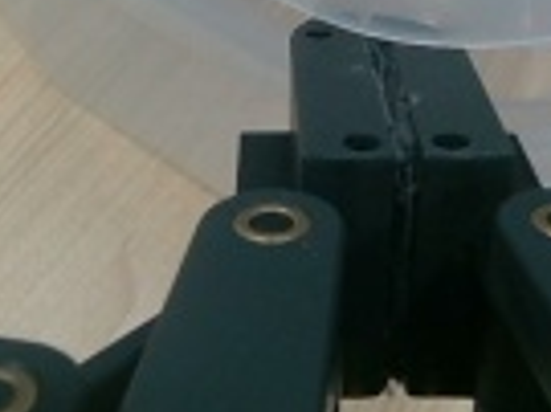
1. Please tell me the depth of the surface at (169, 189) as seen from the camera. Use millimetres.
226 millimetres or so.
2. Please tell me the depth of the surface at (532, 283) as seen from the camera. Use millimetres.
70 millimetres or so.
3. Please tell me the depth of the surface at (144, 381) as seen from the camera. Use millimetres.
61 millimetres or so.
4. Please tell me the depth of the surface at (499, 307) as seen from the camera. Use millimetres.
78 millimetres or so.
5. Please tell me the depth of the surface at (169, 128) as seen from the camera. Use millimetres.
223 millimetres or so.
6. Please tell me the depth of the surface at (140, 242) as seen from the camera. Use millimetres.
222 millimetres or so.
